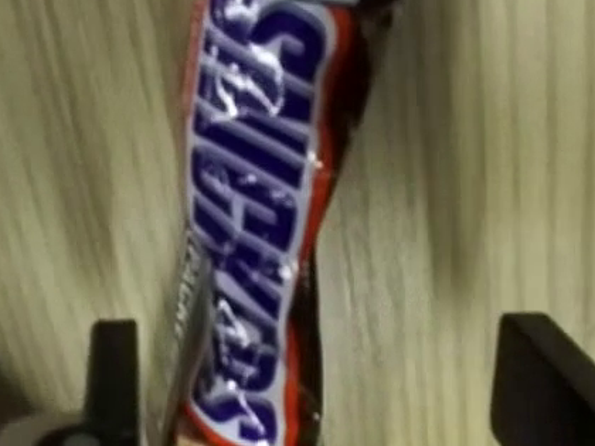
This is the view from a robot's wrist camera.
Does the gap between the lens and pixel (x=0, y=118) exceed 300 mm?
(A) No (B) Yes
A
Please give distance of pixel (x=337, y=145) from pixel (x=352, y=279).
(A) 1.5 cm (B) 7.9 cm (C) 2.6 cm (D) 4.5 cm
D
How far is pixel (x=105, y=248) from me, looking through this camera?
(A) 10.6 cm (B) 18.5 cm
B
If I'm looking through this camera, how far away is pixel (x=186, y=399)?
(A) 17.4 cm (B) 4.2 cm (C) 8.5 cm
A
